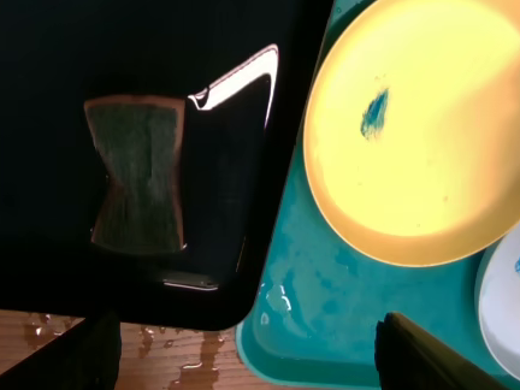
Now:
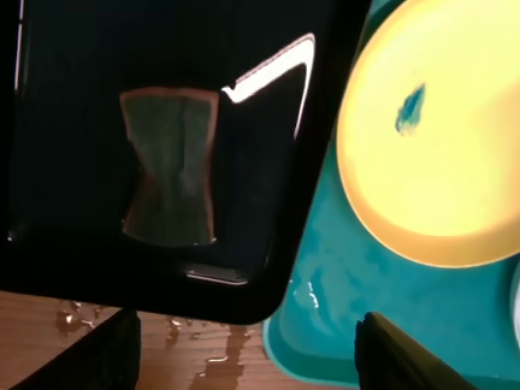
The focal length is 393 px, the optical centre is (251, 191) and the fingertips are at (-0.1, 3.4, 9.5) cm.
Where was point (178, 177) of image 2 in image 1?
[146, 185]
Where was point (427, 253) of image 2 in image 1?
[395, 253]
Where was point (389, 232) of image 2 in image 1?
[357, 234]
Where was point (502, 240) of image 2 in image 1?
[467, 238]
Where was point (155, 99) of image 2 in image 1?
[121, 107]
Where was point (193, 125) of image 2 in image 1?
[159, 133]
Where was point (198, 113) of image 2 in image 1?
[164, 121]
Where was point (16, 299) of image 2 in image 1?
out of view
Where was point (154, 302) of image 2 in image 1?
[125, 311]
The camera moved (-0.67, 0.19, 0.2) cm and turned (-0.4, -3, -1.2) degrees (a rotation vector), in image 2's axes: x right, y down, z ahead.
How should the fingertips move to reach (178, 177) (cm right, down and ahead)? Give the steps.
In image 1: (146, 185)
Lens distortion: small, but the shift is too small to rely on once the turn is undone
Estimated depth ≈ 22.6 cm
Right of the camera = (x − centre x) × depth / focal length = (178 − 251) × 22.6 / 393 = -4.2 cm
Down from the camera = (y − centre y) × depth / focal length = (177 − 191) × 22.6 / 393 = -0.8 cm
From the fingertips = (right, down, depth) − fingertips = (-4.2, -0.8, 22.6) − (-0.1, 3.4, 9.5) = (-4.1, -4.2, 13.1) cm
Between the fingers? no
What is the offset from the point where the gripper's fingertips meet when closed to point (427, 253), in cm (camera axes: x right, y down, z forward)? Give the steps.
In image 1: (395, 253)
Lens distortion: small, but the shift is too small to rely on once the turn is undone
Estimated depth ≈ 26.9 cm
Right of the camera ≈ 12.2 cm
Down from the camera ≈ 4.3 cm
From the fingertips = (right, down, depth) − fingertips = (12.2, 4.3, 26.9) − (-0.1, 3.4, 9.5) = (12.3, 0.9, 17.4) cm
Between the fingers? no
